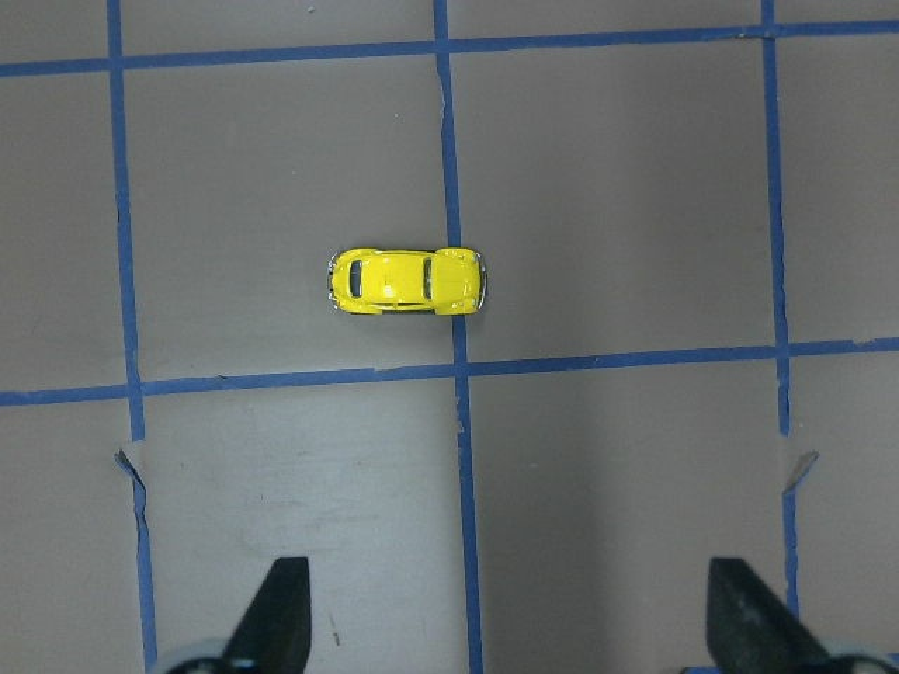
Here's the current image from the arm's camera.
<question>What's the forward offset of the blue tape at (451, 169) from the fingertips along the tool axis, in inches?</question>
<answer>Along the gripper's pointing direction, the blue tape at (451, 169) lies ahead of the fingertips by 13.2 in.</answer>
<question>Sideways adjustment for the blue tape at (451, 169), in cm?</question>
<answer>Taken left-right from the claw, the blue tape at (451, 169) is located 1.4 cm left.</answer>
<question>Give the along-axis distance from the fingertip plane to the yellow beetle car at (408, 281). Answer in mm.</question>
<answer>The axial distance from the jaws to the yellow beetle car at (408, 281) is 296 mm.</answer>
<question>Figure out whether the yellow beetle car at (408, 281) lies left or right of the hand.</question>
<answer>With respect to the fingers, the yellow beetle car at (408, 281) is located on the left.</answer>
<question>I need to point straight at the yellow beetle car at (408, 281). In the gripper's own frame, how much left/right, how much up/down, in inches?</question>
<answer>The sideways and vertical offset from the gripper's axis to the yellow beetle car at (408, 281) is 1.7 in left and 2.6 in up.</answer>
